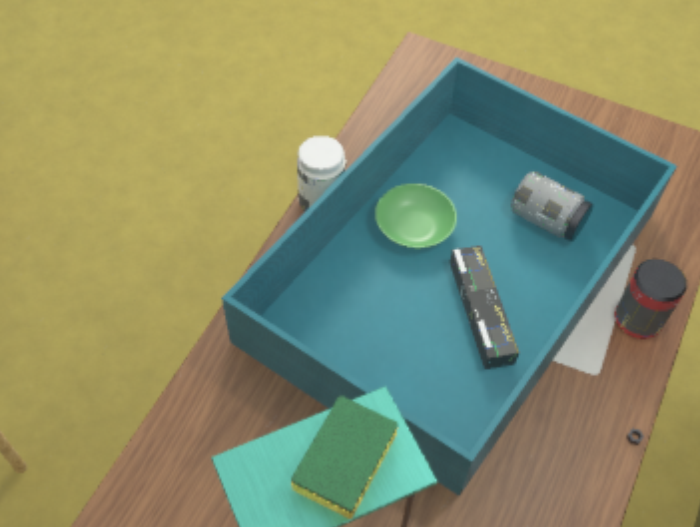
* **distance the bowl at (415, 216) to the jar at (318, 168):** 0.6 ft
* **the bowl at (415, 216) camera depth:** 4.6 ft
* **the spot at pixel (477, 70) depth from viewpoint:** 4.7 ft
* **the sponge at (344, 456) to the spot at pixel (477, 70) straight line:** 2.6 ft
